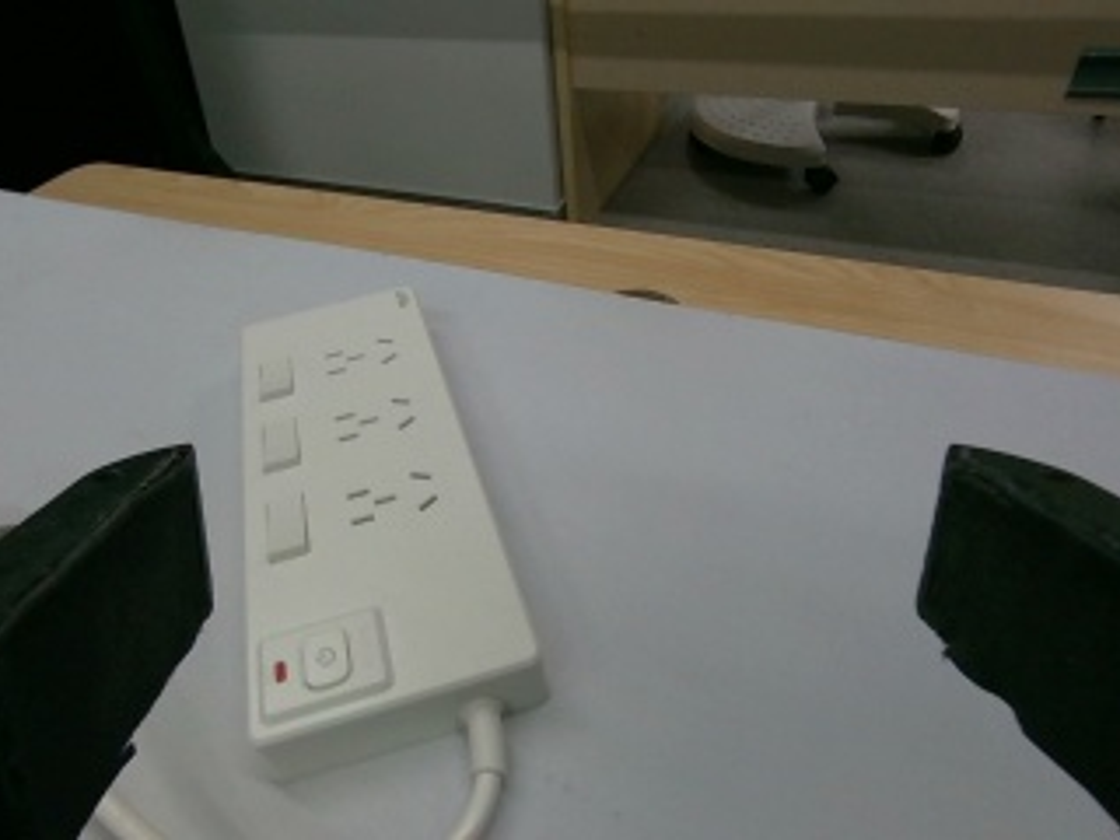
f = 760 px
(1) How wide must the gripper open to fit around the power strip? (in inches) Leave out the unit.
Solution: 3.3
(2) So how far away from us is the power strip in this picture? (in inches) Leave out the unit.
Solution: 10.3
